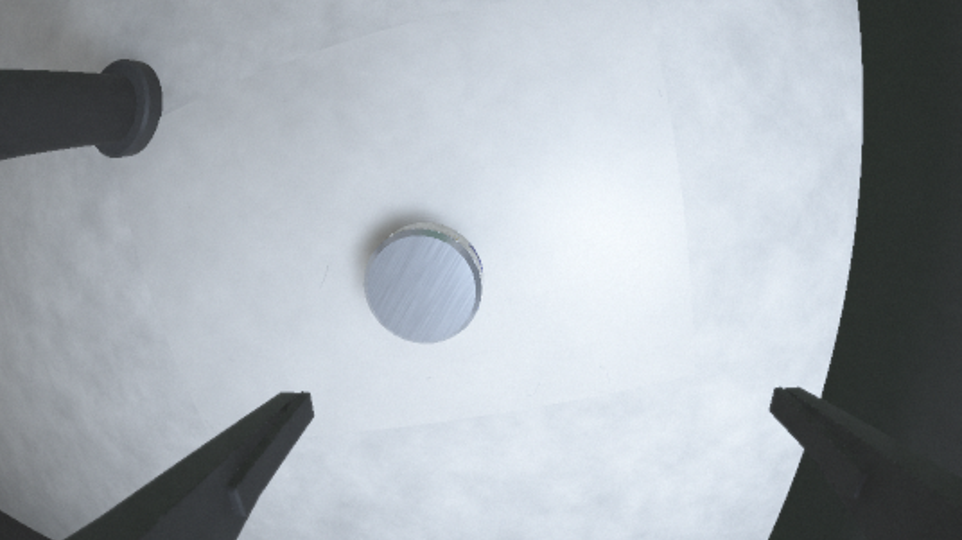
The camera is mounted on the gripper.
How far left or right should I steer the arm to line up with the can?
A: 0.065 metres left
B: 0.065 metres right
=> A
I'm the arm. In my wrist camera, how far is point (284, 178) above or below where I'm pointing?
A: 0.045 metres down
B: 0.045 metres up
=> B
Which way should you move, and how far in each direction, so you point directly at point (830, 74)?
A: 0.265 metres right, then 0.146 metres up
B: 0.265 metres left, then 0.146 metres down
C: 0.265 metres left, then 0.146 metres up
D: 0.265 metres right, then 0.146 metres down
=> A
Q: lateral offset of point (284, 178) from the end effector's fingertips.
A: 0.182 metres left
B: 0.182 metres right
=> A
